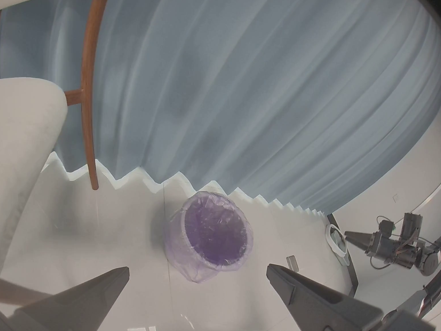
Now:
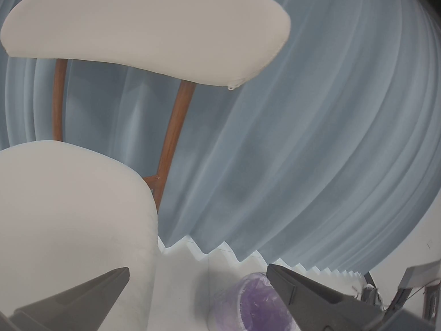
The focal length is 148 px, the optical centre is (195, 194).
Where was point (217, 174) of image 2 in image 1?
[154, 87]
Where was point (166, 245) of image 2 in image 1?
[115, 177]
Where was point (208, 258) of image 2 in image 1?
[163, 189]
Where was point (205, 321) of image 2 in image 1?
[163, 250]
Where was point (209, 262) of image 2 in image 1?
[164, 193]
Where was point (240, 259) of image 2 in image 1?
[196, 188]
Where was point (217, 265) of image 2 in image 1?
[173, 195]
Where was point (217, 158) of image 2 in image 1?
[148, 66]
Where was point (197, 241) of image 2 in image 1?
[149, 171]
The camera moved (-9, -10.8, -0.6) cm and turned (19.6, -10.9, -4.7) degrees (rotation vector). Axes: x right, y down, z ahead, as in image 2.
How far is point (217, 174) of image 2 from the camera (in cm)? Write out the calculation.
Same point in image 1: (154, 87)
Lens distortion: too large to triangulate
Depth by eye ~ 47.1 cm
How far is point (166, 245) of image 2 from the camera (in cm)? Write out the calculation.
Same point in image 1: (115, 177)
Lens distortion: too large to triangulate
Depth by eye ~ 60.5 cm
